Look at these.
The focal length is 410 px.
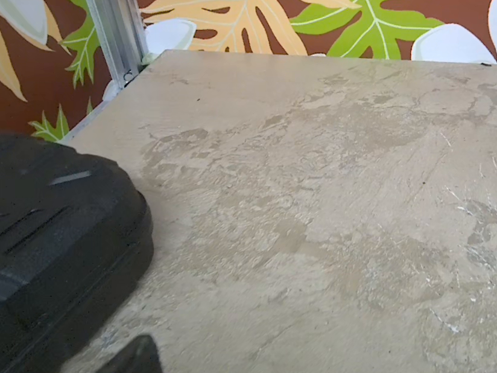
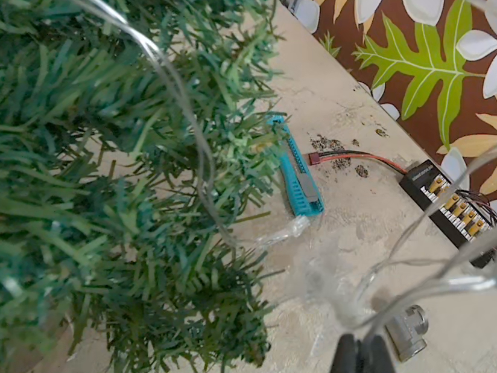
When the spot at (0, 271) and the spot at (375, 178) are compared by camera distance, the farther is the spot at (375, 178).
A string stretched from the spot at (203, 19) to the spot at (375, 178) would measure 41.2 centimetres.
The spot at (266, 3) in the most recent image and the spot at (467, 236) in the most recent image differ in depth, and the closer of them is the spot at (266, 3) in the most recent image.
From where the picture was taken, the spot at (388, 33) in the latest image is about 63.2 centimetres away.
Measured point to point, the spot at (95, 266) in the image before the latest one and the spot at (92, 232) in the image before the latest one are 1.7 centimetres apart.
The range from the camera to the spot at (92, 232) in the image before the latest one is 23.2 centimetres.
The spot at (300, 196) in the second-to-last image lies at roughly 31.2 centimetres from the camera.
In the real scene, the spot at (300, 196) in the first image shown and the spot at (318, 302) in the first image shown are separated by 8.7 centimetres, point to point.
